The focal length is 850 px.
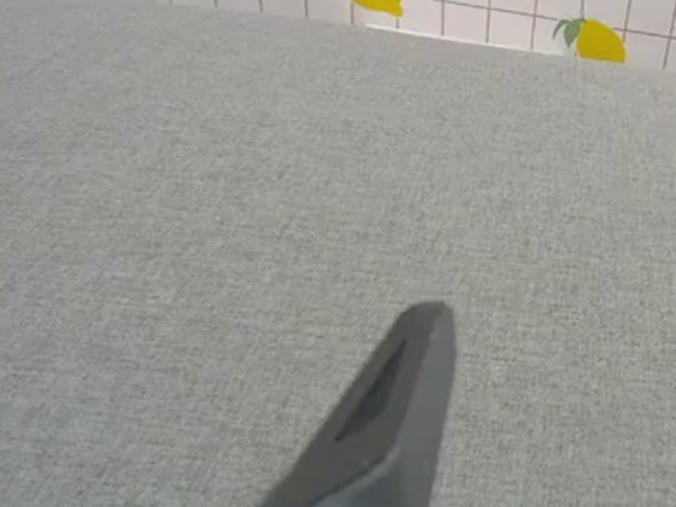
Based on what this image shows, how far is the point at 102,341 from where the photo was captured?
9.65 inches

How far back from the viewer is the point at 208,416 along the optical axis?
22.2cm

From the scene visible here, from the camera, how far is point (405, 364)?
96 millimetres

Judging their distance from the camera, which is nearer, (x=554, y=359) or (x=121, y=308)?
(x=554, y=359)

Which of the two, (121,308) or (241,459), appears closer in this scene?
(241,459)

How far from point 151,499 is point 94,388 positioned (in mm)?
39

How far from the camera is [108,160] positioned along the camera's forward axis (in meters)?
0.318

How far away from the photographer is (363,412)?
0.300 feet

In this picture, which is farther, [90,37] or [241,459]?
[90,37]

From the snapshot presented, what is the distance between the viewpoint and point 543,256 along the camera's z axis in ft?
0.847

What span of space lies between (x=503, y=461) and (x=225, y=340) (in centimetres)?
8.3

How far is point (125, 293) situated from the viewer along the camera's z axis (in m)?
0.260

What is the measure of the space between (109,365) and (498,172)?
0.462 ft

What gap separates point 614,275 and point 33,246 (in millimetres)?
172

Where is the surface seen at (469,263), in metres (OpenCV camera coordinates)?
(0.039, 0.003, 0.258)

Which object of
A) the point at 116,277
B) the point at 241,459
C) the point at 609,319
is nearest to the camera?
the point at 241,459

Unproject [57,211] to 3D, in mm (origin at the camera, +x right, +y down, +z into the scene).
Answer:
(-83, -13, 295)

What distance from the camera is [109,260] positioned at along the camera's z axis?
0.894 ft

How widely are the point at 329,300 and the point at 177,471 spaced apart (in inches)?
2.52

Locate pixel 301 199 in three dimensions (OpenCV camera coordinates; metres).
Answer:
(-0.010, -0.018, 0.291)

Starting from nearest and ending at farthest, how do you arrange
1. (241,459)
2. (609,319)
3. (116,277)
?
(241,459) < (609,319) < (116,277)

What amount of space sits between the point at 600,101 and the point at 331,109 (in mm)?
115

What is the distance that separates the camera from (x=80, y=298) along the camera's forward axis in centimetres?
26.0
